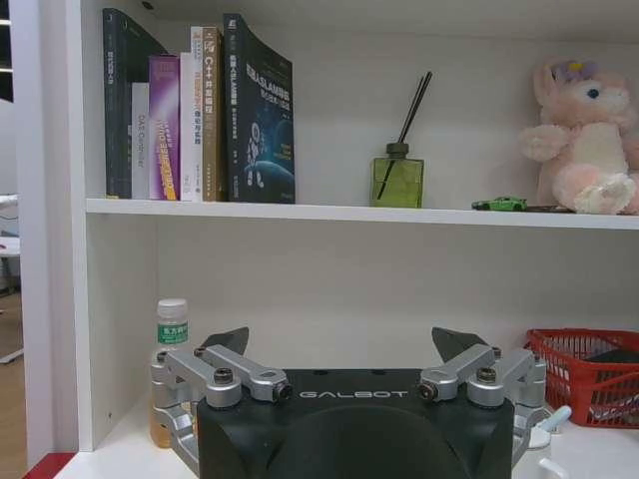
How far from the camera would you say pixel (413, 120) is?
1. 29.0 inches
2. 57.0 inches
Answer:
1.
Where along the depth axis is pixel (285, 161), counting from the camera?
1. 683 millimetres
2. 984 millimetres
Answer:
1.
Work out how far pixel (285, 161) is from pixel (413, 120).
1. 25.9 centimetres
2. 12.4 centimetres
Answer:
1.
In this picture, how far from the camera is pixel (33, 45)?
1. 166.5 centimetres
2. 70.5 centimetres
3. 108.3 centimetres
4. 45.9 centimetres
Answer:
2.
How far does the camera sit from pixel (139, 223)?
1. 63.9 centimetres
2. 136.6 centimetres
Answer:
1.
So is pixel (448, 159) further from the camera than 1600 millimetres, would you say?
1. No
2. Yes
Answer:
1.
